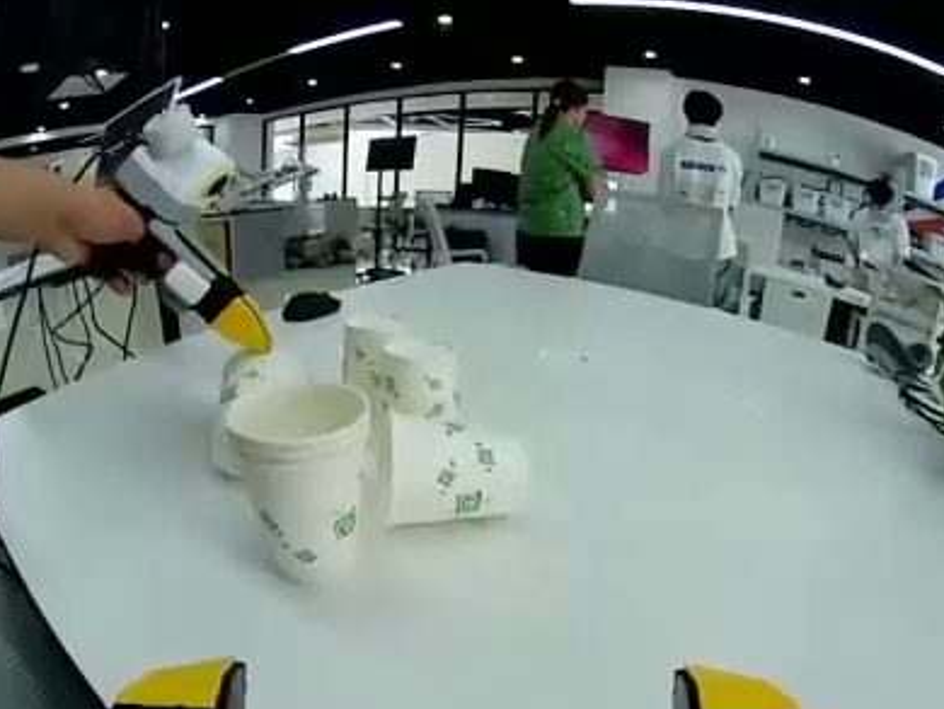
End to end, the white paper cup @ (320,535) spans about 106 mm.
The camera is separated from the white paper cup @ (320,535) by 255 mm.
